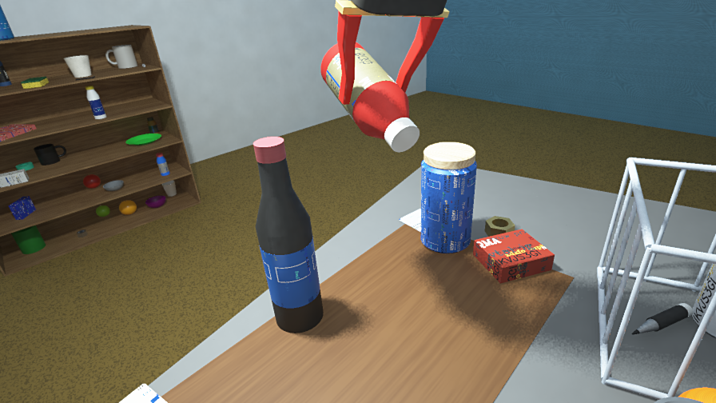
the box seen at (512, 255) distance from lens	538 millimetres
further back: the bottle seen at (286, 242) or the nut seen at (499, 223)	the nut
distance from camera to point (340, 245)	637 millimetres
